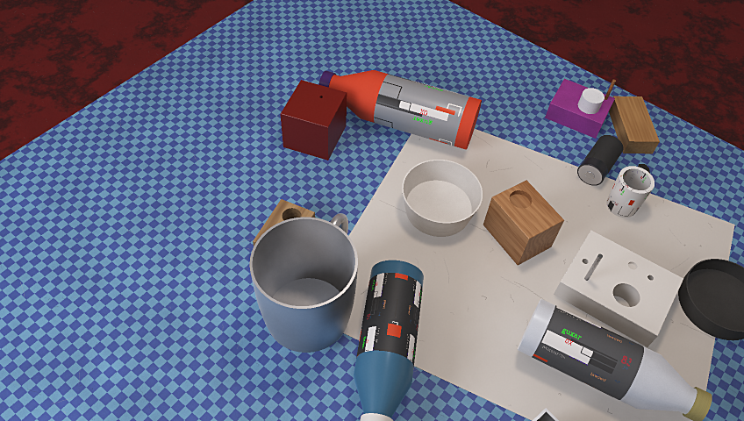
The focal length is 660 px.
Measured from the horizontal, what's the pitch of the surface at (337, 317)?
About 88 degrees.
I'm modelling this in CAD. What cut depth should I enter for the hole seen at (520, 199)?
About 0.7 cm.
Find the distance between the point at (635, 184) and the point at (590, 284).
About 16.1 cm.
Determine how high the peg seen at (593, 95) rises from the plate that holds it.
About 1.9 cm.
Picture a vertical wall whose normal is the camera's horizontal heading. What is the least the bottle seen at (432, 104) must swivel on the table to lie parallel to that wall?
About 20 degrees.
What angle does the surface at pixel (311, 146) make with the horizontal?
About 90 degrees.
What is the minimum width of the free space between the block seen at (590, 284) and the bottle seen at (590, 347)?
About 2.5 cm.
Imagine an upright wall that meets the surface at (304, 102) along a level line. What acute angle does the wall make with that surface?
About 90 degrees.
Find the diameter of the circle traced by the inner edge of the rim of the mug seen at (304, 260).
About 9.4 cm.
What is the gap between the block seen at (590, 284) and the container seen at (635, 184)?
About 5.9 cm.
